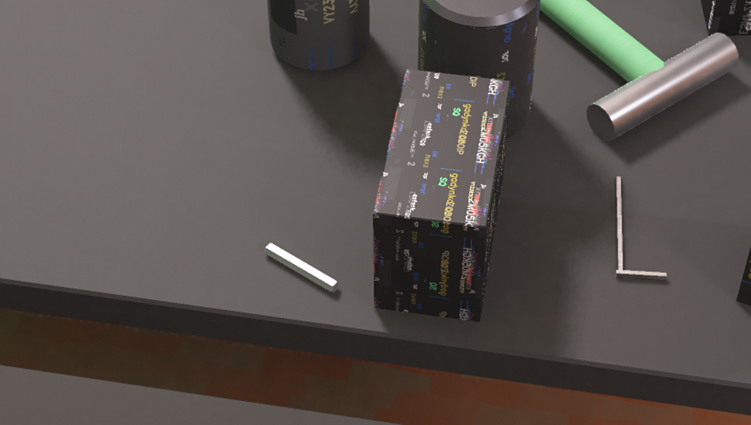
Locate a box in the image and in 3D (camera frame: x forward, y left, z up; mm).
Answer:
(440, 195), at (879, -36, 10)

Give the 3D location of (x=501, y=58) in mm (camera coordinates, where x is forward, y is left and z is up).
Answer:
(962, -76, 93)

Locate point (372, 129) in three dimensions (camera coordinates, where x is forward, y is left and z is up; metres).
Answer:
(1.032, 0.002, 0.054)

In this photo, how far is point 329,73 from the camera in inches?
42.01

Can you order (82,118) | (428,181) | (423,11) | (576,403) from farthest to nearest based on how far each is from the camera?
(576,403) → (82,118) → (423,11) → (428,181)

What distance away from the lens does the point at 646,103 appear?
1016 millimetres

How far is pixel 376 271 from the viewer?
909mm

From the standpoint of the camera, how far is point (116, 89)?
3.470ft

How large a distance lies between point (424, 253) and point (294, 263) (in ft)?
0.32

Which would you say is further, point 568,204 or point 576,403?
point 576,403

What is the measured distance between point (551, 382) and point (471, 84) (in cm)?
18.0

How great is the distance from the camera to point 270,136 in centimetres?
102.9

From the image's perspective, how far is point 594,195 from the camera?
99.4 centimetres

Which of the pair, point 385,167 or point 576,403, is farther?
point 576,403

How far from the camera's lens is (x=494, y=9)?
0.94m

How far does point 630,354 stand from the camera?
2.997 ft

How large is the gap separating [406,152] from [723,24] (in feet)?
0.97

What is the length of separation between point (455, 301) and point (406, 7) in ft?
0.90
